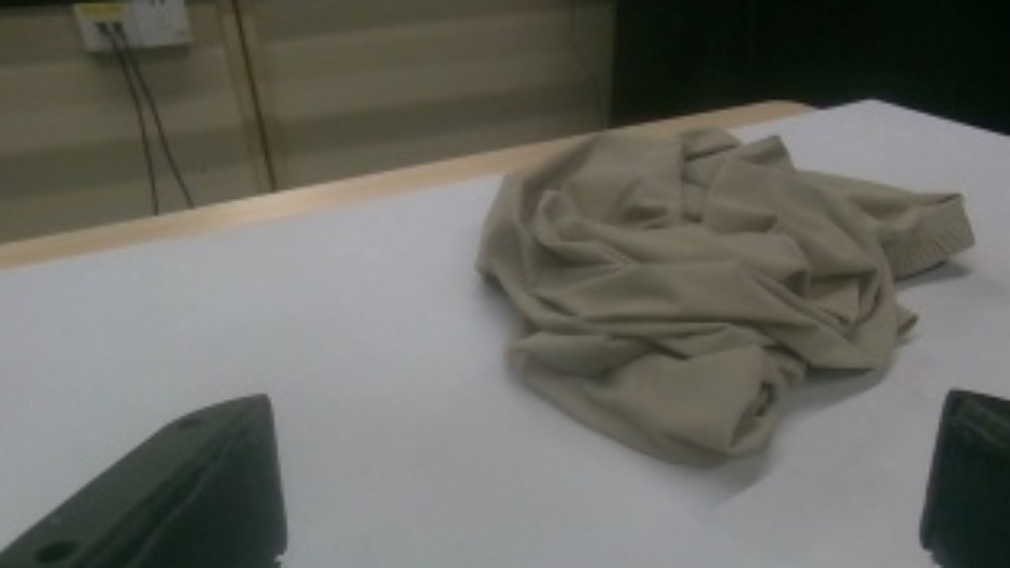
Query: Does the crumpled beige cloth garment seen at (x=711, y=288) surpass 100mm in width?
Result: Yes
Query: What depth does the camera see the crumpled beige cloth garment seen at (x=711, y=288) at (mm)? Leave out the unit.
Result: 260
